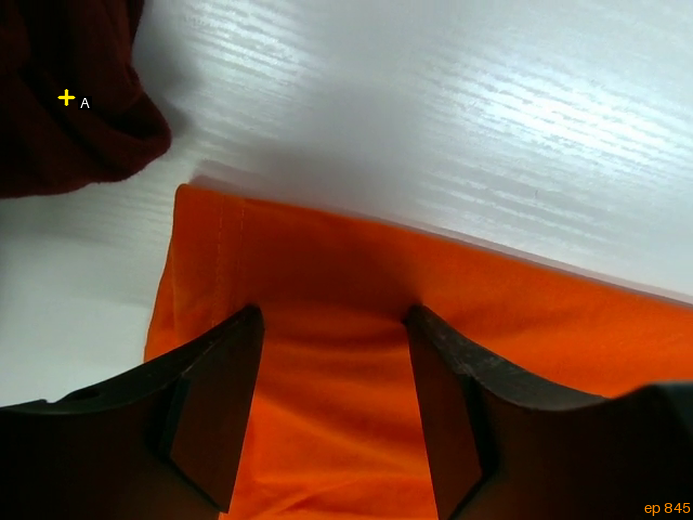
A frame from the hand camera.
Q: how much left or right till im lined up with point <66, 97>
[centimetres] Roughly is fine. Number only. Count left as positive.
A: 5
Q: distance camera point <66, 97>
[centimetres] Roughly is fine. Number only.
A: 9
